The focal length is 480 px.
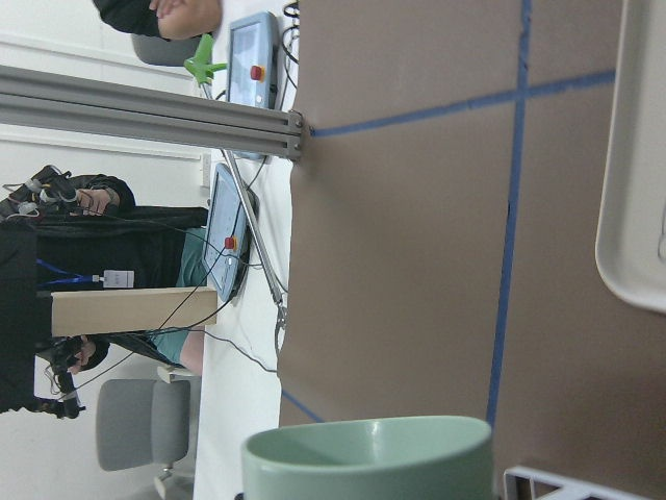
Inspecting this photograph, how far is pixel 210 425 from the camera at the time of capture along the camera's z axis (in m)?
1.363

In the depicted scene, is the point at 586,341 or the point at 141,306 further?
the point at 141,306

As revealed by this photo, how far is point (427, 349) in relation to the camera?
0.507 meters

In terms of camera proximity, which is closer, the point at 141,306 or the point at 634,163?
the point at 634,163

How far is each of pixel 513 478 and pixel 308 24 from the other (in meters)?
0.630

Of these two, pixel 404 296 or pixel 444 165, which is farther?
pixel 404 296

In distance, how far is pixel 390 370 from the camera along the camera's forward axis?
1.827ft

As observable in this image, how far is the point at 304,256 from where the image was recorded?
2.375ft

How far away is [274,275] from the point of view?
0.999 m

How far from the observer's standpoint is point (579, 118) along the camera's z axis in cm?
37.2

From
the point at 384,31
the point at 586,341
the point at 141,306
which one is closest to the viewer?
the point at 586,341

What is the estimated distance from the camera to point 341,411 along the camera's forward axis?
0.638 metres

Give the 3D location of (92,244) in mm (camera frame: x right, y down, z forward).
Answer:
(-739, -26, 1481)

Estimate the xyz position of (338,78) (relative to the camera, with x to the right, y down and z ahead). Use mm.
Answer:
(7, -232, 645)

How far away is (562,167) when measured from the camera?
1.257 ft

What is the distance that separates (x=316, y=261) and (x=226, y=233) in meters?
0.549

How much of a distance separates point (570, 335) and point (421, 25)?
34.7 centimetres

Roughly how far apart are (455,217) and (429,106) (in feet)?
0.402

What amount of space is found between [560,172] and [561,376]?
162mm

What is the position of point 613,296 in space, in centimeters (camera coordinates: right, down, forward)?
(20.2, 3.1, 35.0)

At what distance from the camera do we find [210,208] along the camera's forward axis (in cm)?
127.8

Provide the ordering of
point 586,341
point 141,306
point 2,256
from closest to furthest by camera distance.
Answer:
point 586,341 → point 2,256 → point 141,306

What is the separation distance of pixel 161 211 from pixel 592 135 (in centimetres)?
148.7
